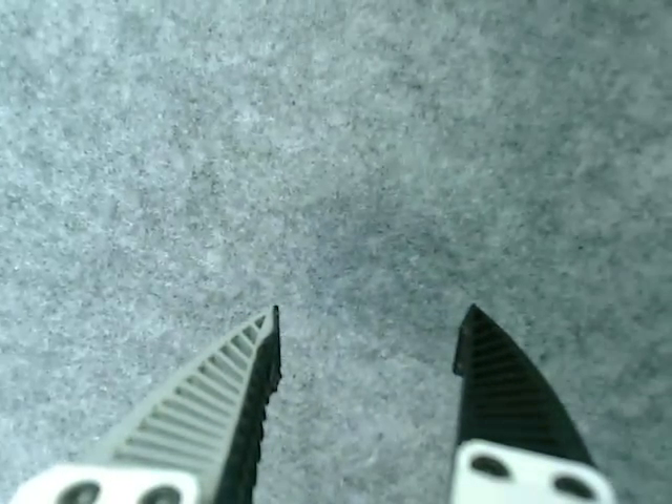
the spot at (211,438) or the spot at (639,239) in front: spot at (211,438)
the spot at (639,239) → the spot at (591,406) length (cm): 5
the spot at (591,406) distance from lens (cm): 15
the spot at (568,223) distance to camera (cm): 14
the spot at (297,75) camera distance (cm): 13
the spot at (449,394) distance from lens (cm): 15
